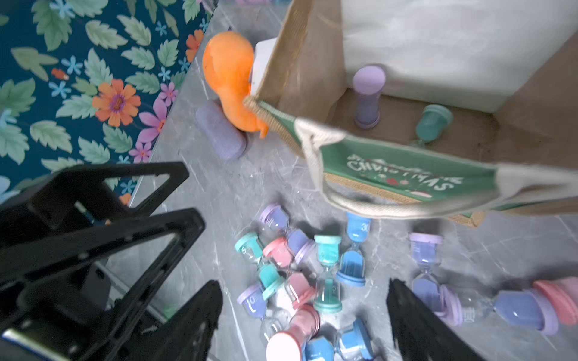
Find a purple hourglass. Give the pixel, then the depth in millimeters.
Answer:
[369, 97], 278 millimeters

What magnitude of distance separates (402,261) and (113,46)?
724 millimetres

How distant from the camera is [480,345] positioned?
263 millimetres

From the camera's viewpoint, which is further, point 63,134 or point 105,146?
point 105,146

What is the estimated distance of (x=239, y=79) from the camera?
1.297ft

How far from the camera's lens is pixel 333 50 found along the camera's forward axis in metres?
0.267

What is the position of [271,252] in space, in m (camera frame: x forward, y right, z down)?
(0.342, -0.037, 0.119)

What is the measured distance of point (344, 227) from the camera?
0.344 meters

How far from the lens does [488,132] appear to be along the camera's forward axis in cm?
30.3

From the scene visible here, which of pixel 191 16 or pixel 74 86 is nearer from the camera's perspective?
pixel 74 86

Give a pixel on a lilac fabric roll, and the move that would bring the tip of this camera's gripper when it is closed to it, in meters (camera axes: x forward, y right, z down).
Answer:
(220,131), offset (0.326, -0.157, -0.139)

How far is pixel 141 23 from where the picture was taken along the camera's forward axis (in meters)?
0.497

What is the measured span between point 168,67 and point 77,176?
549 mm

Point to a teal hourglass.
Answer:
(433, 122)

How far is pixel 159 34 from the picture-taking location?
0.537 meters

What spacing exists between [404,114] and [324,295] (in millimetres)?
307

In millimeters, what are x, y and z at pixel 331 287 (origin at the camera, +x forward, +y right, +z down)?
(326, 60, 165)

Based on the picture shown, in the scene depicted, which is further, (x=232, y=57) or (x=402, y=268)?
(x=232, y=57)

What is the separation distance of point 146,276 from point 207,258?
33.9 centimetres

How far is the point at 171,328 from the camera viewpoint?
65mm
